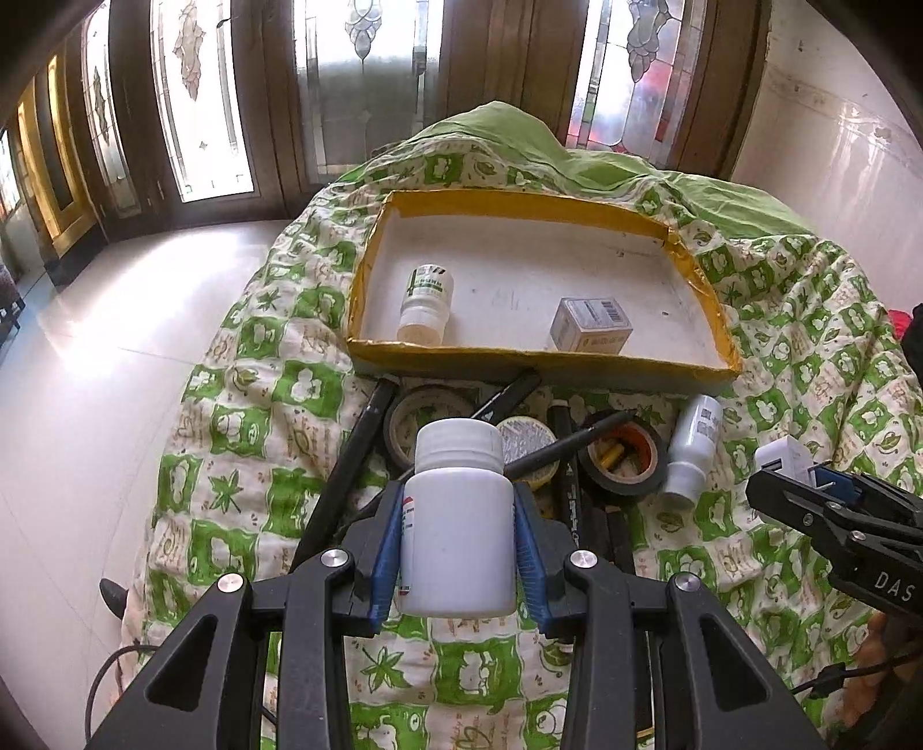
Input: If the labelled white bottle located at x=693, y=443 were pushed straight away from the small bottle located at x=456, y=529, which way would it move from the camera's view, right or left?
Output: right
Input: If this photo were rotated 180 degrees, which side of the small bottle located at x=456, y=529 would the labelled white bottle located at x=693, y=443 be on: right or left?
Output: left
